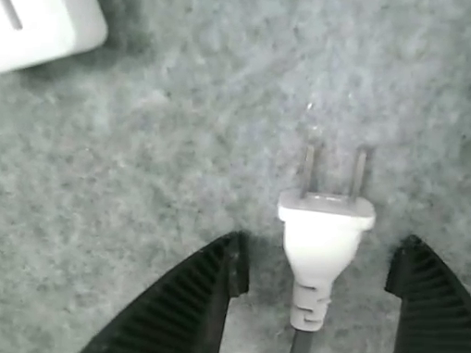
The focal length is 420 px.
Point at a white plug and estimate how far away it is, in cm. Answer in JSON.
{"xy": [325, 224], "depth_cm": 12.2}
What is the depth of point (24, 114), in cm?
11.5
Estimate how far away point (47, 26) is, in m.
0.096
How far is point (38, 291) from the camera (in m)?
0.137
